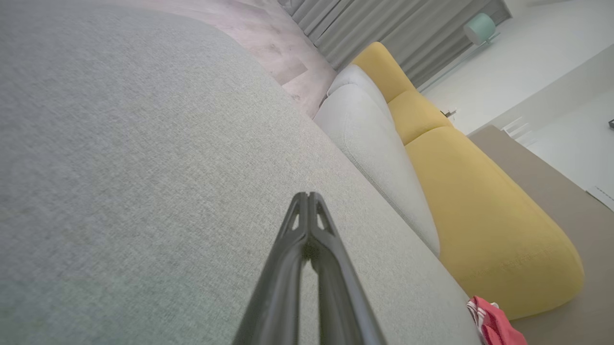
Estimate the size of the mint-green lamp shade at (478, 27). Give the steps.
Real size ≈ 30.5 cm
Endpoints: (470, 19), (490, 39)
Size in the image = √((490 - 470)² + (39 - 19)²) = 28 px
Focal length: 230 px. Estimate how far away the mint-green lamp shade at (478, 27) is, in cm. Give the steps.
Distance from the camera = focal length × real size / size in the image = 230 × 30.5 / 28 = 250.5 cm
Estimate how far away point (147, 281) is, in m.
0.123
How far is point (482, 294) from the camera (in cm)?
73.4
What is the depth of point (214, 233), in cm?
16.1
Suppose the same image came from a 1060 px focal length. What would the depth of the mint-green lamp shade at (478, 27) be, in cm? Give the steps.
Distance from the camera = focal length × real size / size in the image = 1060 × 30.5 / 28 = 1154.6 cm
